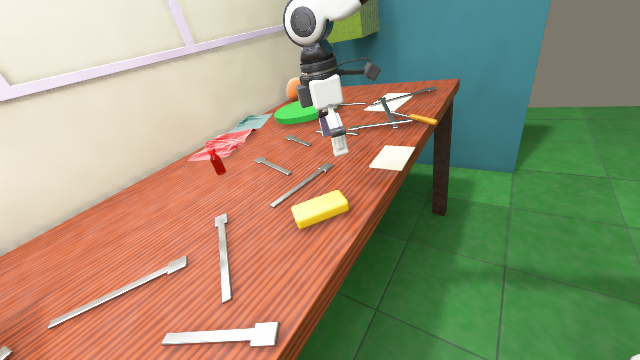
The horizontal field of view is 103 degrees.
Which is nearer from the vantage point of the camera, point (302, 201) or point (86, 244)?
point (302, 201)

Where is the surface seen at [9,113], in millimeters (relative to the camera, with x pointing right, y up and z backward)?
(-874, 187, -721)

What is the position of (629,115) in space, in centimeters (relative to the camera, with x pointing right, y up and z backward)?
(245.2, 51.1, -203.1)

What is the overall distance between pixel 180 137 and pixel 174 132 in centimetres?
3.2

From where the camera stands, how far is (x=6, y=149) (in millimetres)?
726

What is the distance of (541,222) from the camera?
135.9cm

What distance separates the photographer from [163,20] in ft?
3.275

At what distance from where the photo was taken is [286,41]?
154.1cm

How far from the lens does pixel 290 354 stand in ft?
1.201

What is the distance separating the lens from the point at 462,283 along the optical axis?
1.171m

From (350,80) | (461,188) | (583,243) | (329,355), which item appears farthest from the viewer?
(350,80)

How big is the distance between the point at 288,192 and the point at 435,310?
0.890 m

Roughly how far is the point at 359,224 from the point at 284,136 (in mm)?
631

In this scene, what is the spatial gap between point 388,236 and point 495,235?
546 millimetres

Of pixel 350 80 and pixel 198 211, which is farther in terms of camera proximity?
pixel 350 80

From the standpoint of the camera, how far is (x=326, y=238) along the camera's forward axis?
50.9 cm

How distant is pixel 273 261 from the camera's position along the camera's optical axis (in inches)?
19.19

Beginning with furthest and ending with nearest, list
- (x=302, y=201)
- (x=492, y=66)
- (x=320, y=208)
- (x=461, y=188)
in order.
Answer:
(x=461, y=188) → (x=492, y=66) → (x=302, y=201) → (x=320, y=208)

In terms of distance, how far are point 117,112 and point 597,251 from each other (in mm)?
2081

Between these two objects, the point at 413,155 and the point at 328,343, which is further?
the point at 328,343

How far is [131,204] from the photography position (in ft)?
2.686

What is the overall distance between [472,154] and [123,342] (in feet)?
6.666

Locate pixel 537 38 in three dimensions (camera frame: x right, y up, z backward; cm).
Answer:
(112.6, 73.2, -132.7)
